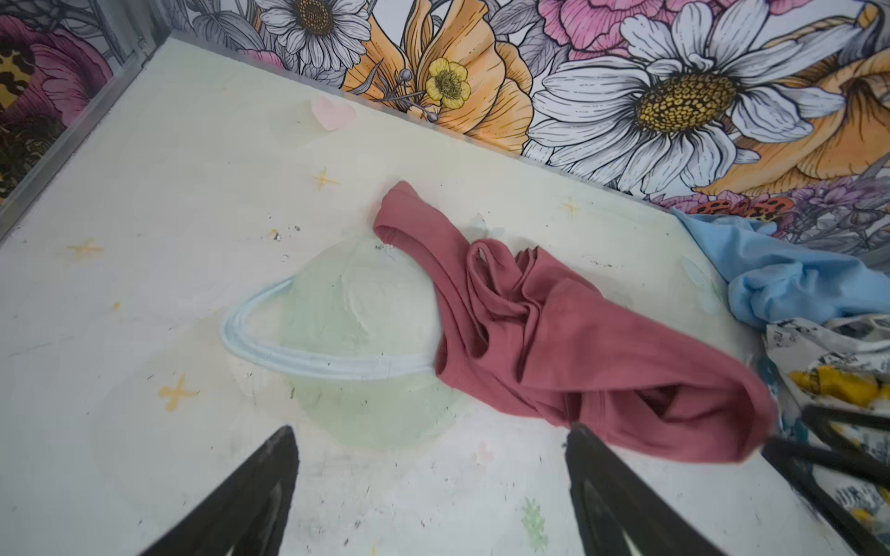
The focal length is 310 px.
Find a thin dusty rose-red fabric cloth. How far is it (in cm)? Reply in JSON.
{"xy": [542, 348], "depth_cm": 28.1}
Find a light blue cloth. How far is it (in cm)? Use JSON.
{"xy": [789, 281], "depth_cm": 40.7}
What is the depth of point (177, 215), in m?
0.280
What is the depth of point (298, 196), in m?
0.322
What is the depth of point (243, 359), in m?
0.252
